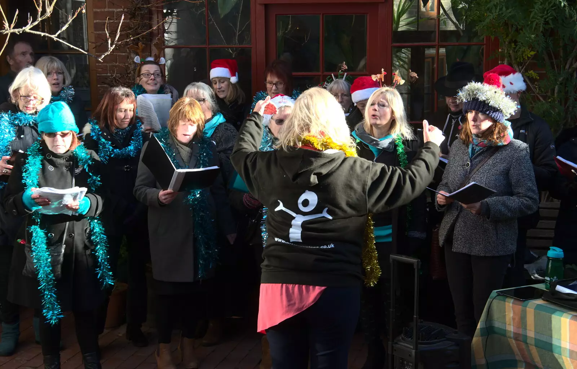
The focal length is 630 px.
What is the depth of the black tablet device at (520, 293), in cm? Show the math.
Opposite edges: (497, 293), (544, 290)
Real span ≈ 23.5 cm
Span in the image = sqrt((544 - 497)^2 + (293 - 290)^2) = 47 px
Depth = focal length * real span / span in the image = 630 * 23.5 / 47 = 315.0 cm
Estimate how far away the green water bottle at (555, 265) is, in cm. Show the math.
Opposite edges: (552, 246), (548, 290)
Real span ≈ 23.9 cm
Span in the image = sqrt((552 - 548)^2 + (290 - 246)^2) = 44 px
Depth = focal length * real span / span in the image = 630 * 23.9 / 44 = 342.2 cm
